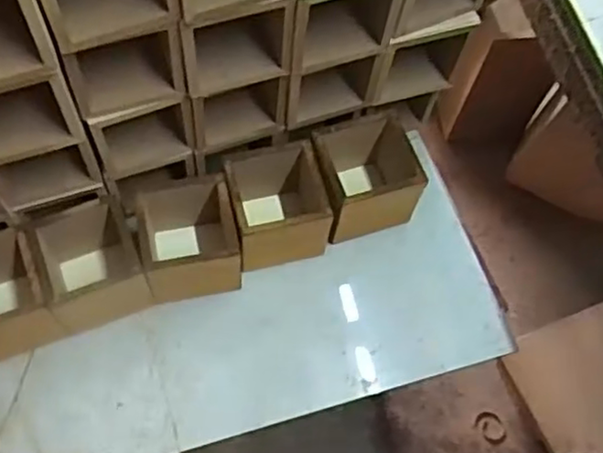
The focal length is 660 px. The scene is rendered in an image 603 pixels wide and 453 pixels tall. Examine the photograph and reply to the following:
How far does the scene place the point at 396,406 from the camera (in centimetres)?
114.5

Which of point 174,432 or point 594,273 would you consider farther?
point 594,273

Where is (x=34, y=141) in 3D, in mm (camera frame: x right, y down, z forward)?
(-218, -70, 523)

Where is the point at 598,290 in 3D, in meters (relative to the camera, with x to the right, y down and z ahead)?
(0.511, 0.112, 1.180)

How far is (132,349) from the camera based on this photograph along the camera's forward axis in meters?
0.65

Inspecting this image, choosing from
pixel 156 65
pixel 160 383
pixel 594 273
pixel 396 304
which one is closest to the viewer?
pixel 156 65

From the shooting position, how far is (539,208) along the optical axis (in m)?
1.27

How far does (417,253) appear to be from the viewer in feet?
2.39

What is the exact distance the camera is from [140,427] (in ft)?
2.00

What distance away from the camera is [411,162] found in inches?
26.03

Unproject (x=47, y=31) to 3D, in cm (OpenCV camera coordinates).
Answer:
(-16.8, -12.9, 42.7)

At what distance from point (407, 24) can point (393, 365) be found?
323 mm

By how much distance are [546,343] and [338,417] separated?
1.384 ft

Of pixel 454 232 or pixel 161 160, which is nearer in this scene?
pixel 161 160

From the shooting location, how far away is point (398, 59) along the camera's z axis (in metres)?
0.70

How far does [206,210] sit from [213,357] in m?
0.16

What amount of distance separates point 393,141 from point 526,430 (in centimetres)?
69.1

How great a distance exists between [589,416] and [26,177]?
1.03 meters

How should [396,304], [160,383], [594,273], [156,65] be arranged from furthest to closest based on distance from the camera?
[594,273]
[396,304]
[160,383]
[156,65]

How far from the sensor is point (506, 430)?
115.6 cm

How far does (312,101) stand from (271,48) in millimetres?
116

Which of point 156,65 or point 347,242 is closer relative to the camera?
point 156,65

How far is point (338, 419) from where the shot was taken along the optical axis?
1.11 m
